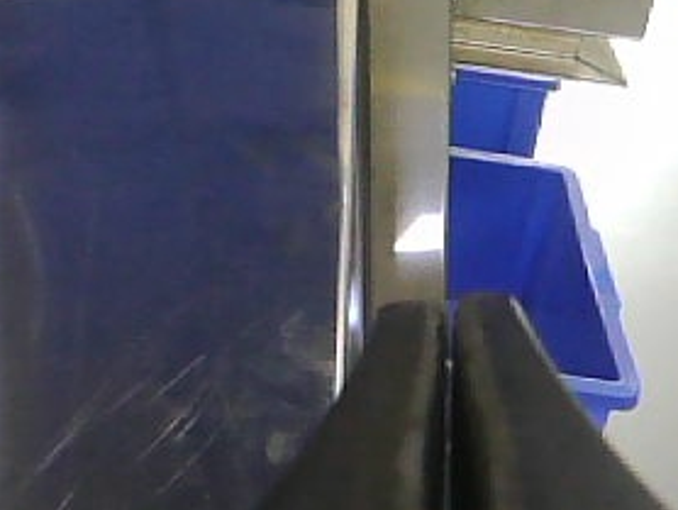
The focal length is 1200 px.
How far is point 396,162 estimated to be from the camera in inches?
27.47

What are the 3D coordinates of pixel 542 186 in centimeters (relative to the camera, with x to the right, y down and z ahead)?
(21.0, -6.9, 124.0)

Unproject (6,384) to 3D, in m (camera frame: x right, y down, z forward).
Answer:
(-0.091, 0.034, 0.352)

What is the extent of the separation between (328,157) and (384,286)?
0.30m

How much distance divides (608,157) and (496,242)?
75.4cm

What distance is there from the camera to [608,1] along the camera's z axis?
69.2 cm

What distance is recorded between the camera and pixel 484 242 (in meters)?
1.27

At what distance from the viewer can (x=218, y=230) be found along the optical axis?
16.34 inches

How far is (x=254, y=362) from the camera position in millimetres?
358

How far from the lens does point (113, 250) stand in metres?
0.41

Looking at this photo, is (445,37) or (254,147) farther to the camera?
(445,37)

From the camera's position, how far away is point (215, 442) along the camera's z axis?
332 millimetres

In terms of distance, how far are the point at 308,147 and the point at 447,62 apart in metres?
0.22

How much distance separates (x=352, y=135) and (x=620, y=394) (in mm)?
562

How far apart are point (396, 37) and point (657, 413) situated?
0.93 m

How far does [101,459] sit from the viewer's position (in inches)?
12.90

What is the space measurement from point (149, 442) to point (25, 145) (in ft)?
0.57

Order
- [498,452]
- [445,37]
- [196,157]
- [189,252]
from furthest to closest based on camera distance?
[445,37] > [196,157] > [189,252] > [498,452]

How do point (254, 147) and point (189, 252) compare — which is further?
point (254, 147)

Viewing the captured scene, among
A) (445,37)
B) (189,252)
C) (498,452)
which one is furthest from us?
(445,37)

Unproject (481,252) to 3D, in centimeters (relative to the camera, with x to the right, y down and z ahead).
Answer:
(15.0, -0.2, 128.0)

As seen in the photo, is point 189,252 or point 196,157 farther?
point 196,157

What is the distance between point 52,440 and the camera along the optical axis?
1.095ft
